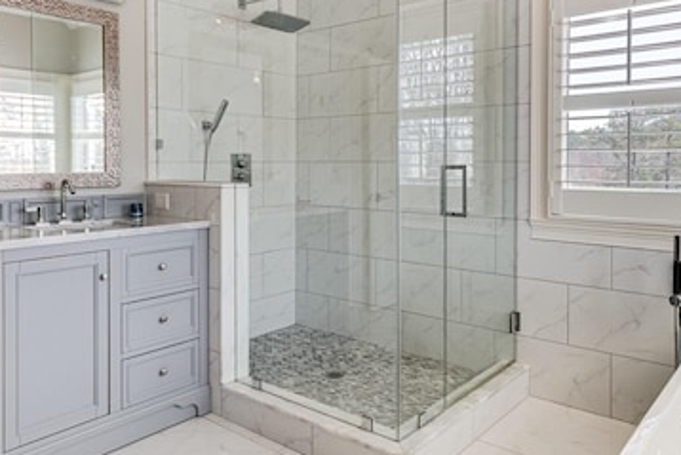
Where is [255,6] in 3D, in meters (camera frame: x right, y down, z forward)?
(-0.49, -1.30, 3.70)

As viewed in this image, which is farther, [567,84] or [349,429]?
[567,84]

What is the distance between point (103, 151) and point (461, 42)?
184 centimetres

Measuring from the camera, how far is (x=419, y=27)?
283cm

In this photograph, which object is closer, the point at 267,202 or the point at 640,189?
the point at 640,189

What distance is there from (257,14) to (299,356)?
2029 mm

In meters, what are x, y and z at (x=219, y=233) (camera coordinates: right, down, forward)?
(-0.57, 0.03, 2.96)

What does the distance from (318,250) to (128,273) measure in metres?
1.23

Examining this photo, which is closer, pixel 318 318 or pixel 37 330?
pixel 37 330

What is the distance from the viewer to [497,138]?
10.2ft

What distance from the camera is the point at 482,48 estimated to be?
3.02m

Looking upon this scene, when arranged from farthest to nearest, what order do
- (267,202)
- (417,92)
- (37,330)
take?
(267,202), (417,92), (37,330)

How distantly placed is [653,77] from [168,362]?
256 centimetres

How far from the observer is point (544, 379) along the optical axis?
310cm

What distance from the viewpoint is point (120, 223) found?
120 inches

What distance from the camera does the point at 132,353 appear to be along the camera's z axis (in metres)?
2.70

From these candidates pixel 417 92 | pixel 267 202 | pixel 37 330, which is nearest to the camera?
pixel 37 330

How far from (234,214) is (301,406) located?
0.99m

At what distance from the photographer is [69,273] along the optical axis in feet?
8.07

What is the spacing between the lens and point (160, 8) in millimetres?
3338

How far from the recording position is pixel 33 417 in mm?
2348

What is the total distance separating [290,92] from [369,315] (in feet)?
4.79

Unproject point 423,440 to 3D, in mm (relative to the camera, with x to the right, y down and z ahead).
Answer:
(324, 830, 2310)
